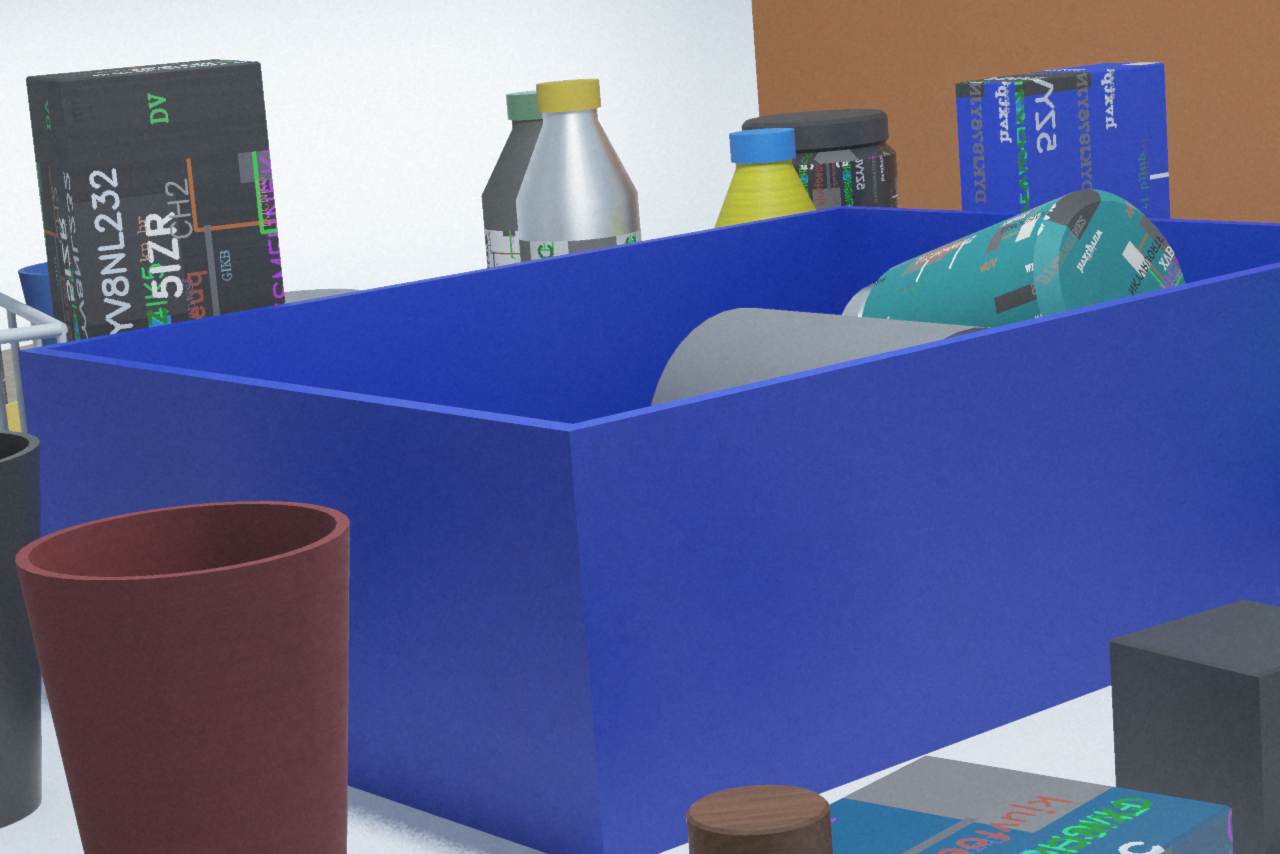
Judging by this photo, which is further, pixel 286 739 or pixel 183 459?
pixel 183 459

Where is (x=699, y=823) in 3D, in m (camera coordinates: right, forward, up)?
(0.012, 0.539, -0.081)

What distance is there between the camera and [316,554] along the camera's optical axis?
0.601m

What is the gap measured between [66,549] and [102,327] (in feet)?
1.082

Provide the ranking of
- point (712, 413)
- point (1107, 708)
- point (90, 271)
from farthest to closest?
1. point (90, 271)
2. point (1107, 708)
3. point (712, 413)

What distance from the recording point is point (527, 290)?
1038 mm

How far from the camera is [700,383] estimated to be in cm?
91.1

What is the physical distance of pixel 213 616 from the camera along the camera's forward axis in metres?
0.587

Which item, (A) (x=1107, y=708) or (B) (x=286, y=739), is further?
(A) (x=1107, y=708)

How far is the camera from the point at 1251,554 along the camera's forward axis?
874 mm

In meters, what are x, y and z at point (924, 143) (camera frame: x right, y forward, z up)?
(0.209, 1.936, 0.208)

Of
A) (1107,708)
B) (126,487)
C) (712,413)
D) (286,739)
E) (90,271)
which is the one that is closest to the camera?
(286,739)

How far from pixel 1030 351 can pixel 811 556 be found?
0.345 feet

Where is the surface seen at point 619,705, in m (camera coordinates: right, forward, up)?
(-0.005, 0.698, -0.074)

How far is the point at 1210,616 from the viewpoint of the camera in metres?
0.711

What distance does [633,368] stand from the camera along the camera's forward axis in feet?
3.534

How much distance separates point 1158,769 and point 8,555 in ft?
1.086

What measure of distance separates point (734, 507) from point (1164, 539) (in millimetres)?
189

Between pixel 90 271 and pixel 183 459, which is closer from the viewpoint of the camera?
pixel 183 459

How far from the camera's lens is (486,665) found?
0.725m

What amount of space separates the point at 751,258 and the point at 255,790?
1.814 ft

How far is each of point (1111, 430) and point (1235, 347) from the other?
0.216 feet

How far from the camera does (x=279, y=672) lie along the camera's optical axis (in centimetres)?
59.8
